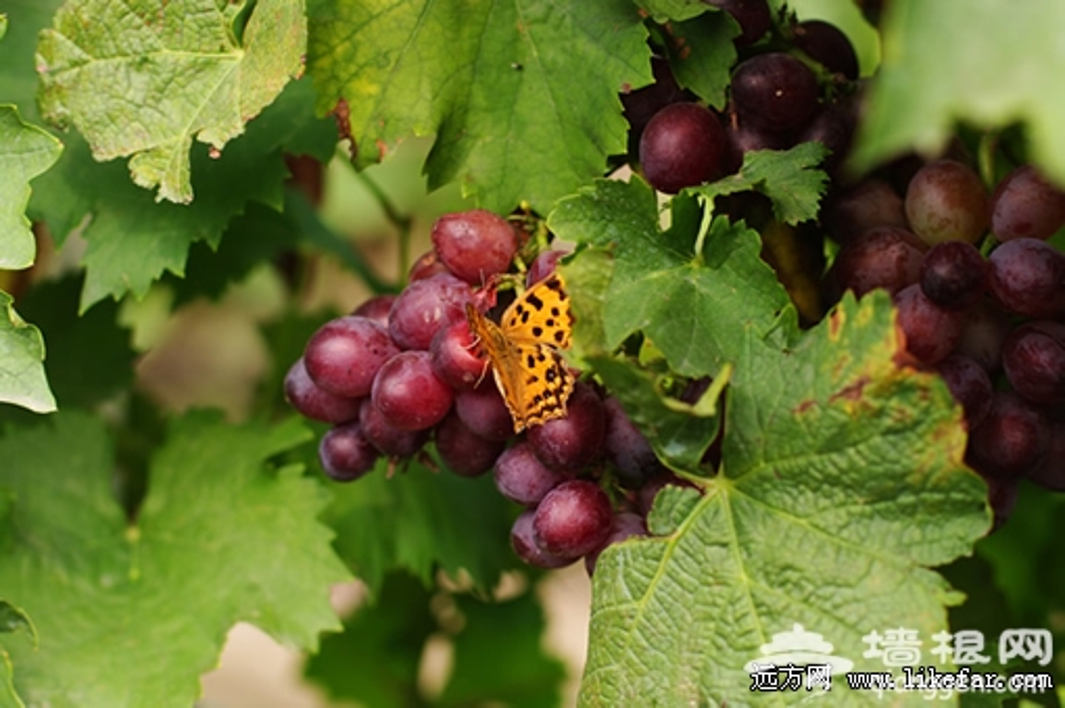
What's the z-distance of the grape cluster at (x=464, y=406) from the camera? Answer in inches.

Approximately 19.3 in.

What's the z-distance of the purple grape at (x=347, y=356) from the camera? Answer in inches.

Approximately 20.1 in.

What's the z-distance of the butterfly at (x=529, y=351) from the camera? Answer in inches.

Approximately 18.4 in.

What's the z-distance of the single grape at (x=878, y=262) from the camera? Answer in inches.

Approximately 19.0 in.

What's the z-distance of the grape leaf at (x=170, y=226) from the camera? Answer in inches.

Approximately 23.1 in.

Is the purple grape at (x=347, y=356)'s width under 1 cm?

No.

